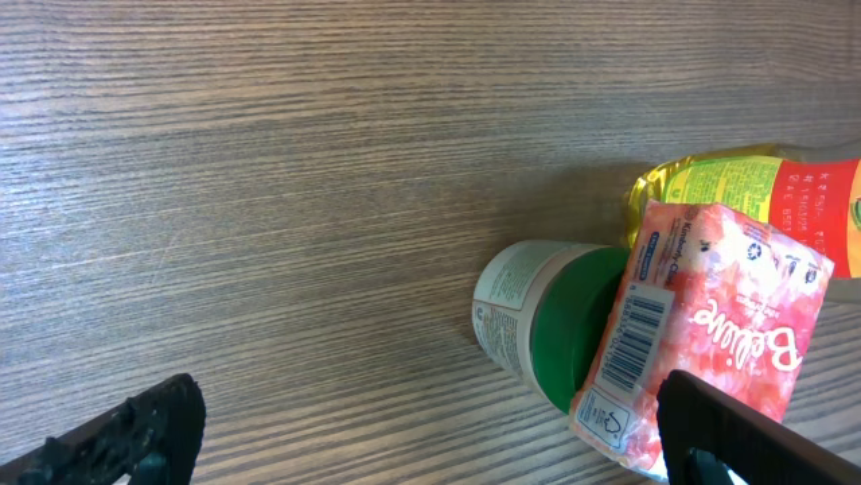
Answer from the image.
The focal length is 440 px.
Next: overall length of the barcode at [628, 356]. It measures roughly 2.9 centimeters.
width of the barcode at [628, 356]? Close to 1.2 centimeters.
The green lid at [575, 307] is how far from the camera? Roughly 14.1 centimeters from the viewpoint.
